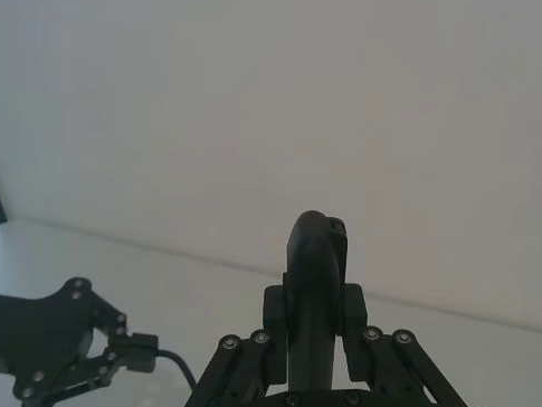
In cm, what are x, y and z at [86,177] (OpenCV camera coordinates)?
(-31.8, -4.5, 77.7)

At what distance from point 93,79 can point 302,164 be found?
1.152 feet

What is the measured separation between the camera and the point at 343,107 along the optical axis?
502 millimetres

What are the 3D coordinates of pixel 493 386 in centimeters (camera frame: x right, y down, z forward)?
(21.8, 17.9, 41.0)

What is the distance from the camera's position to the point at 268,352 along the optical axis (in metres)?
0.146

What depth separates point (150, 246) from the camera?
773mm

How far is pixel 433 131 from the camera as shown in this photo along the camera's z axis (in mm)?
463

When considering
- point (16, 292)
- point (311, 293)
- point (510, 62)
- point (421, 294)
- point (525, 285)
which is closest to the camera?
point (311, 293)

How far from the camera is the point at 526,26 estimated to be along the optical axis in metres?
0.386

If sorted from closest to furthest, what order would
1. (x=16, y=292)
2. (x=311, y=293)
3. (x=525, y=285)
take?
(x=311, y=293) < (x=525, y=285) < (x=16, y=292)

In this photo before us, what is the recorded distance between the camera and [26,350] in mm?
279

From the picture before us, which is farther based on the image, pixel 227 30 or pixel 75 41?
pixel 75 41

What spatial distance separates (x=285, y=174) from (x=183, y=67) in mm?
193

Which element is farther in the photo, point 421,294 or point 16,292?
point 16,292

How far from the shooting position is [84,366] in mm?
282

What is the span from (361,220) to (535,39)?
0.268 metres

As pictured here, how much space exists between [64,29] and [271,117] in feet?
1.147

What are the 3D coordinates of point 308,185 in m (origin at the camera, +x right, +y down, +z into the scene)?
(0.049, -0.023, 0.566)

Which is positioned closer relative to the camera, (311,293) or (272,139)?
(311,293)

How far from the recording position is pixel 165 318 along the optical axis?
22.45 inches

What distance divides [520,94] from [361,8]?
179 mm

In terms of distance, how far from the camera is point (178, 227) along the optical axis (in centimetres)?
71.9

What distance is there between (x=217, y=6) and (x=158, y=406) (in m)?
0.446
